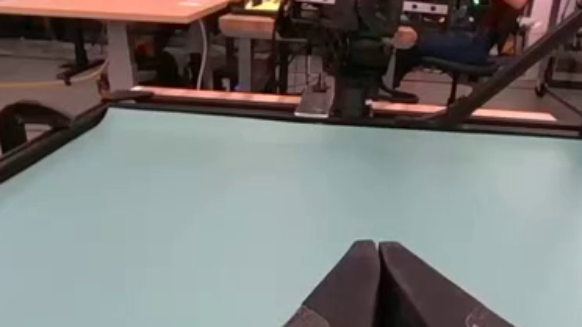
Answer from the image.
the point at (562, 127) distance from viewpoint (inches): 31.8
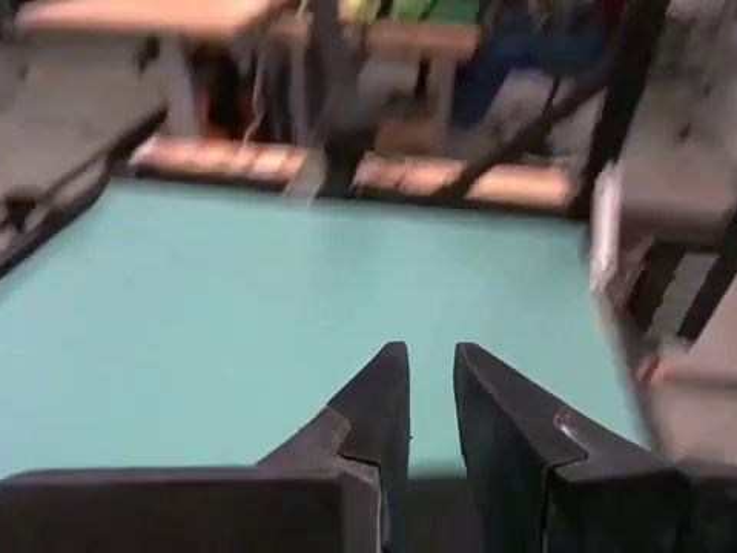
the point at (570, 334) distance from viewpoint (inches): 23.0
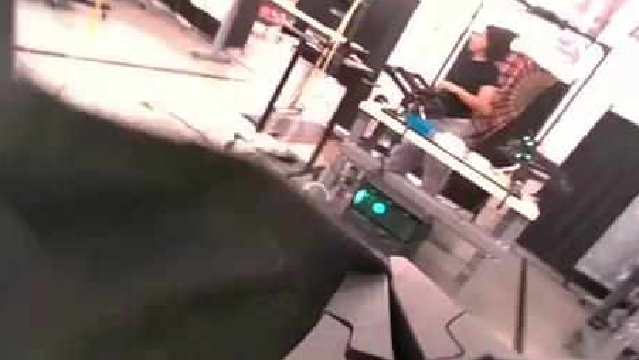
the point at (366, 187) distance from viewpoint (inches): 110.6
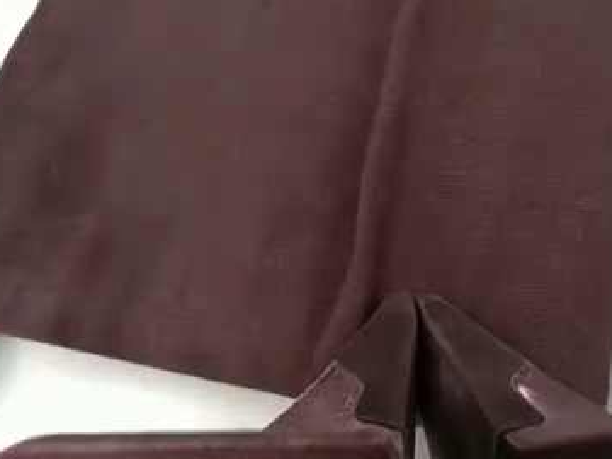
the point at (580, 366) distance from viewpoint (inches): 4.2
